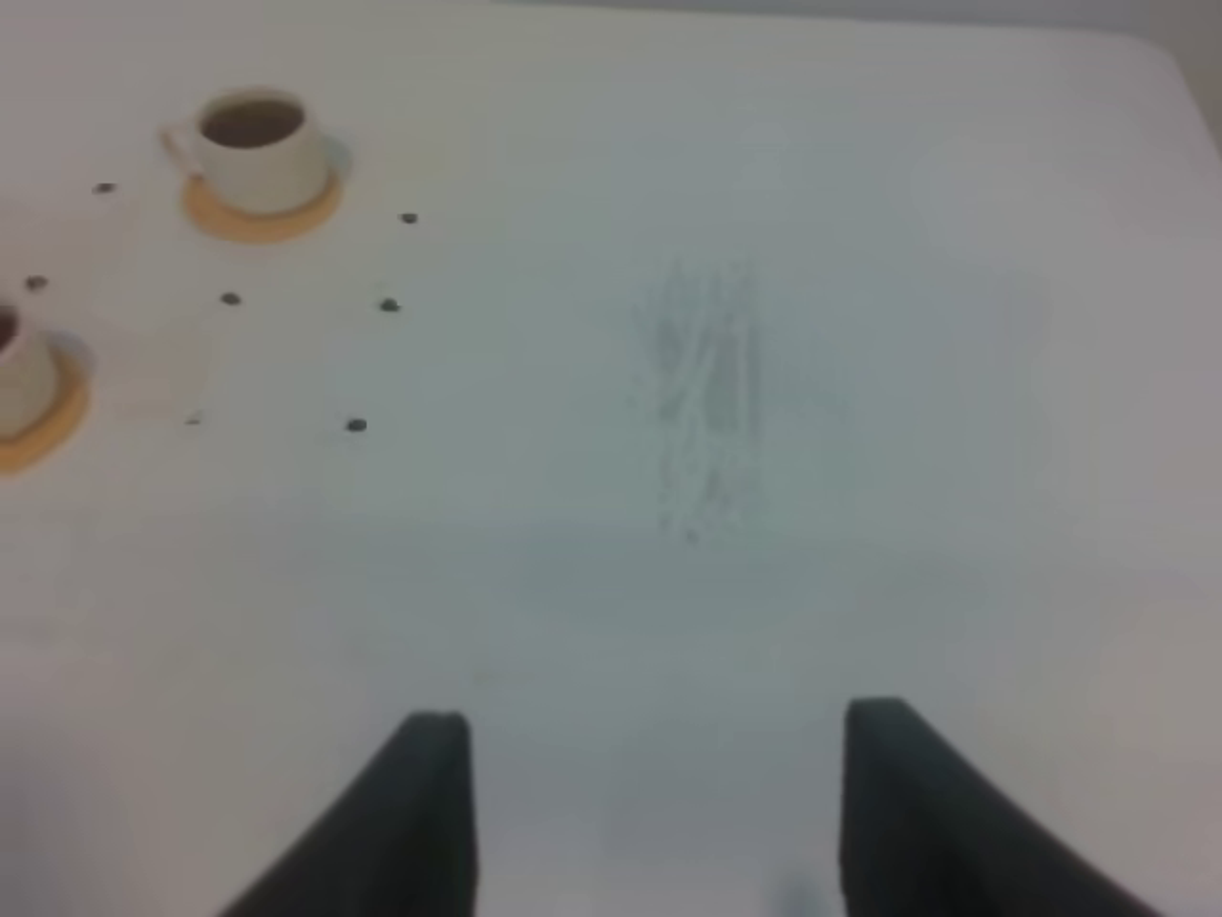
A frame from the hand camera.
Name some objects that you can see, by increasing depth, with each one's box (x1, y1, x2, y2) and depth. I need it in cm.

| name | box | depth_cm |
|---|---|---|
| white coffee cup | [0, 302, 59, 439] | 44.7 |
| round wooden coaster | [0, 348, 90, 474] | 45.0 |
| white coffee cup | [162, 88, 330, 216] | 51.2 |
| round wooden coaster | [181, 172, 342, 245] | 54.7 |

